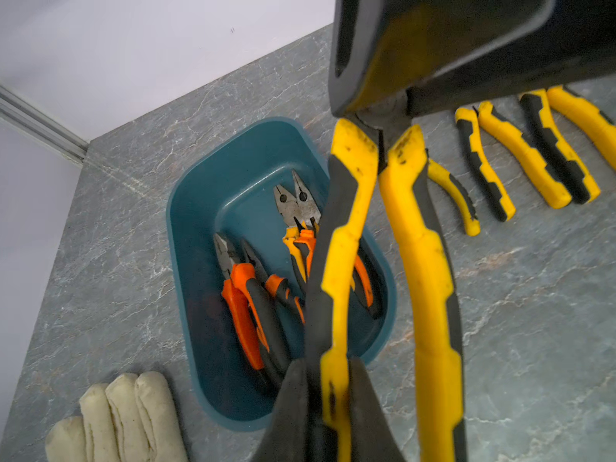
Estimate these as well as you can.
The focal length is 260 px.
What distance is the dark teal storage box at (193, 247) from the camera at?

The distance from the camera to the dark teal storage box at (193, 247) is 10.8 inches.

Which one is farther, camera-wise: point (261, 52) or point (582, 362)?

Of the two, point (261, 52) and point (582, 362), the farther is point (261, 52).

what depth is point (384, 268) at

Point (384, 268) has a depth from the camera of 7.0 inches.

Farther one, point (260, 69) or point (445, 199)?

Checking point (260, 69) against point (445, 199), the farther from the camera turns out to be point (260, 69).

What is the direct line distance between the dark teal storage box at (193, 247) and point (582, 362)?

The Euclidean distance from the dark teal storage box at (193, 247) to point (582, 362) measures 13.1 inches.

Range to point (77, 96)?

The distance from the camera to point (77, 96) is 19.1 inches.

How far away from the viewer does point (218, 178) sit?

Measured from the camera, point (218, 178) is 12.1 inches away.

